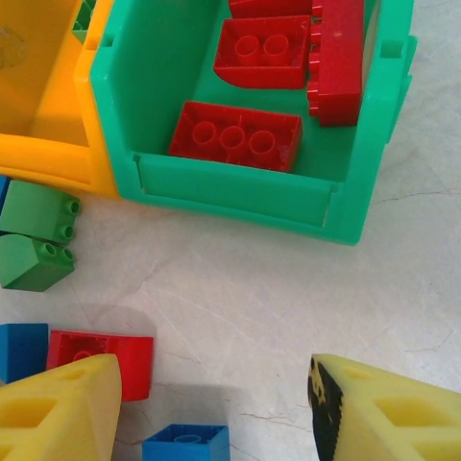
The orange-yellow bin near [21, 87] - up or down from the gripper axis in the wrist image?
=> up
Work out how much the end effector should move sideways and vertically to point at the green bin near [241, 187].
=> 1.3 centimeters to the right and 1.6 centimeters up
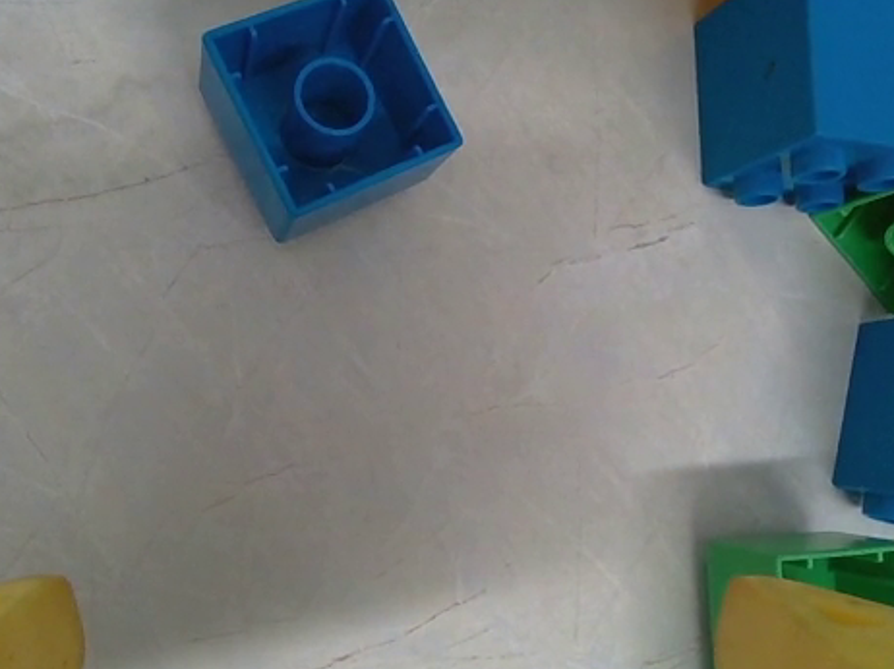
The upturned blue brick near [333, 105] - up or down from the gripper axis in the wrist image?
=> up
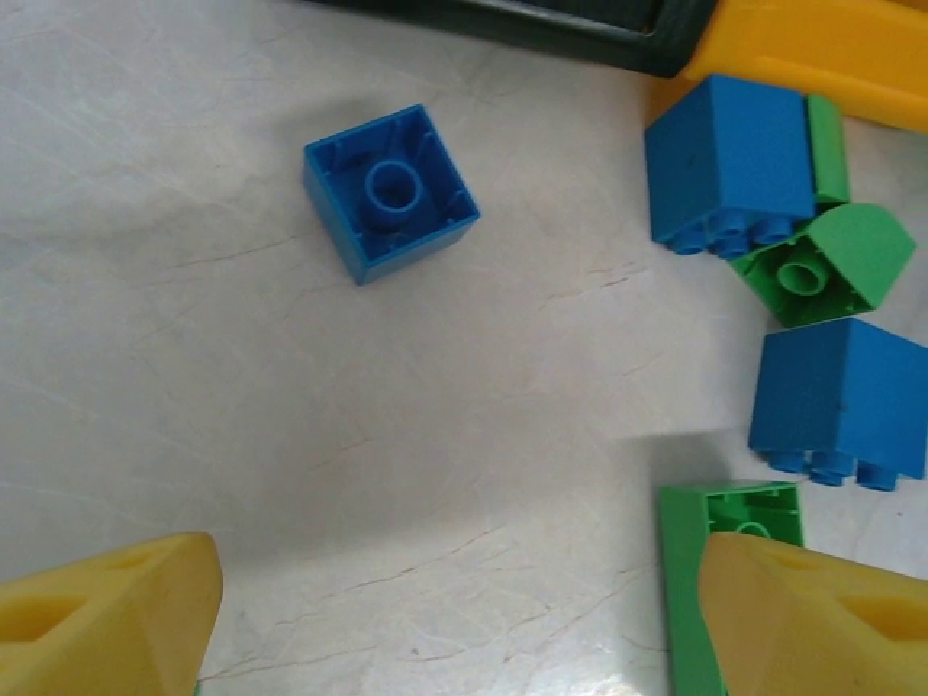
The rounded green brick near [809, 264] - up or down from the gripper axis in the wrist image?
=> up
